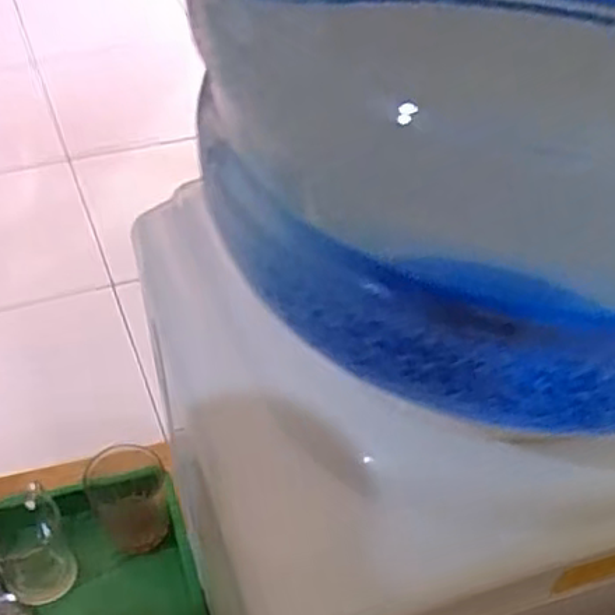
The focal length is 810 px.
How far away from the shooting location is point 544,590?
319 mm

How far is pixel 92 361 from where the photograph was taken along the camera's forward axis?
1.286 m

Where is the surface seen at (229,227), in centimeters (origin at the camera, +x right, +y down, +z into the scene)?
(-2.7, -2.5, 28.9)

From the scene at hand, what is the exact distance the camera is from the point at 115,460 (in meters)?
0.775

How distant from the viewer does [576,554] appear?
312 millimetres

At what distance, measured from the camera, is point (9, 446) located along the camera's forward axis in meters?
1.243

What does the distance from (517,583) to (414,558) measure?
0.043 meters

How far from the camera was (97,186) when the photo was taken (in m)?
1.845

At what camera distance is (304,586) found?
0.310 m

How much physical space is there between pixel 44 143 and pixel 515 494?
1550 mm

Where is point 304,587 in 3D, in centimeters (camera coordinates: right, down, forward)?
(-0.1, 11.4, 31.0)

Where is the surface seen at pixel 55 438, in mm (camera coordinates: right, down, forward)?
(-395, 213, 1254)

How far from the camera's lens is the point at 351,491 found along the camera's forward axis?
1.082 ft

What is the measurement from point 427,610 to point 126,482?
0.507 m

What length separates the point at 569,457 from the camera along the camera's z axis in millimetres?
329

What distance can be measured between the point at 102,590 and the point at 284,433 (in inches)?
18.03
